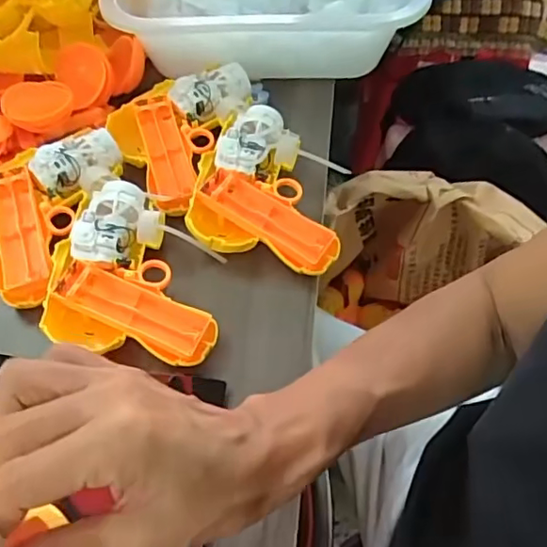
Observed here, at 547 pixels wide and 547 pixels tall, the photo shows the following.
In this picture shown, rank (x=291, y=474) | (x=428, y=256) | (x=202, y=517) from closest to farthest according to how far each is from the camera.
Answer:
(x=202, y=517)
(x=291, y=474)
(x=428, y=256)

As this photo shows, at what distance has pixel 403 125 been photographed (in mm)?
938

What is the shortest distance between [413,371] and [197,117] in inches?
11.97

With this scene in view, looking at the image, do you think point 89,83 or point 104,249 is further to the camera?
point 89,83

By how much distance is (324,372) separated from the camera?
30.7 cm

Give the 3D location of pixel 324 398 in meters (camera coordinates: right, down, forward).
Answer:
(0.025, 0.062, 0.286)

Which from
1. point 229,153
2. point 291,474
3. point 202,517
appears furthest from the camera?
point 229,153

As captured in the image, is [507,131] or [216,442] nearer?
[216,442]

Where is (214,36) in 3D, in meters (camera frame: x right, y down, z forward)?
(-0.051, -0.204, 0.484)

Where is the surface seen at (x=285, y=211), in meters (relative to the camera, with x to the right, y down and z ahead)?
(0.010, -0.049, 0.449)

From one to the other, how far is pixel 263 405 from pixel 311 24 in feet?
1.11

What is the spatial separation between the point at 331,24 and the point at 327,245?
194 mm

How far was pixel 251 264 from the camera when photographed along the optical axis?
447mm

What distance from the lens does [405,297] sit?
2.959 feet

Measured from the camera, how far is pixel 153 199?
1.503 ft

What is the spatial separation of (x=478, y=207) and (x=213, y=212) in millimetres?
419

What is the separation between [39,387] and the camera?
0.772 feet

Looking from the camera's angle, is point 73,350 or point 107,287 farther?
point 107,287

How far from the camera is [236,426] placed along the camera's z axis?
25.6 cm

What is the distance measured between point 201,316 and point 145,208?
11.3cm

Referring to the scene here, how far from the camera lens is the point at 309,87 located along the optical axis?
1.858 ft

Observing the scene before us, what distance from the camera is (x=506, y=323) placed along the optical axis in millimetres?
349

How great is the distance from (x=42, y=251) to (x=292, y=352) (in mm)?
205
